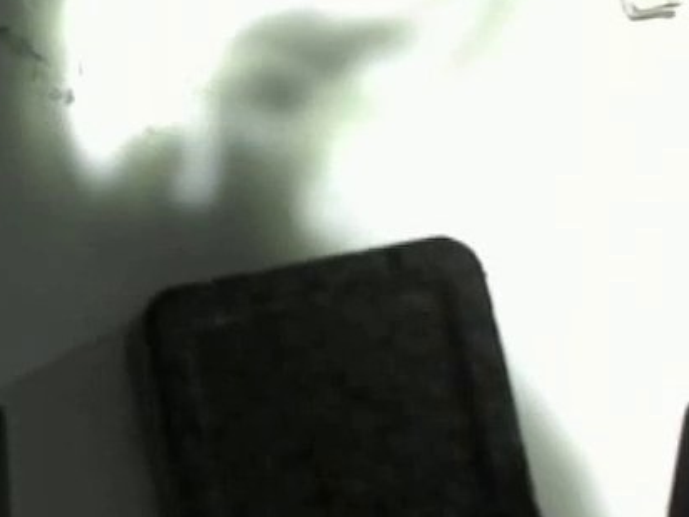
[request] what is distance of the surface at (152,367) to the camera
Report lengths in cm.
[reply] roughly 19.3 centimeters
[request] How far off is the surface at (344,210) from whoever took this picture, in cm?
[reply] roughly 20.6 centimeters
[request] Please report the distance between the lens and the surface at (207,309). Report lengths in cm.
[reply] roughly 17.3 centimeters
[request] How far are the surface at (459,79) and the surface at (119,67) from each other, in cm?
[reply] roughly 5.8 centimeters
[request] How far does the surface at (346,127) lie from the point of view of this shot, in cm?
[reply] roughly 20.9 centimeters
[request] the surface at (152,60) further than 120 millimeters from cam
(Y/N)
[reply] Y
